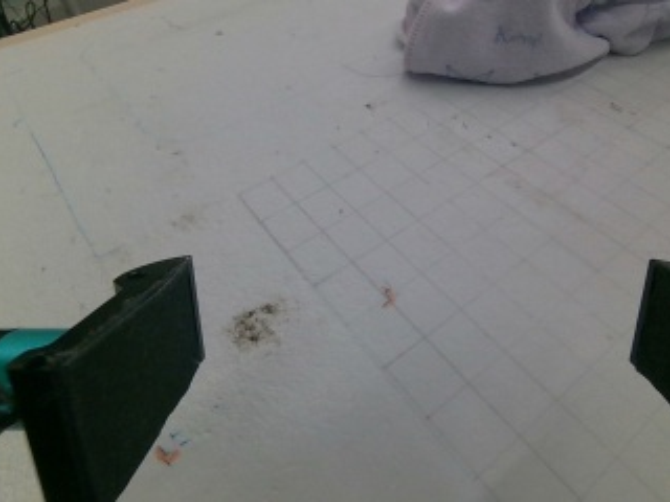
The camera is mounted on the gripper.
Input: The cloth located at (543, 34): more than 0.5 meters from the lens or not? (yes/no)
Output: no
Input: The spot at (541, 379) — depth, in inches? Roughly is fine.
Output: 6 inches
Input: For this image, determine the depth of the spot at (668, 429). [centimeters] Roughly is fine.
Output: 14 centimeters
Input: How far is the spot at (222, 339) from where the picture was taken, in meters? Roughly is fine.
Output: 0.18 meters
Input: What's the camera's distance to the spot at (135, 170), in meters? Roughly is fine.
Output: 0.26 meters
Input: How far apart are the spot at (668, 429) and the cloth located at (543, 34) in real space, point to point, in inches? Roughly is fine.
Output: 9 inches
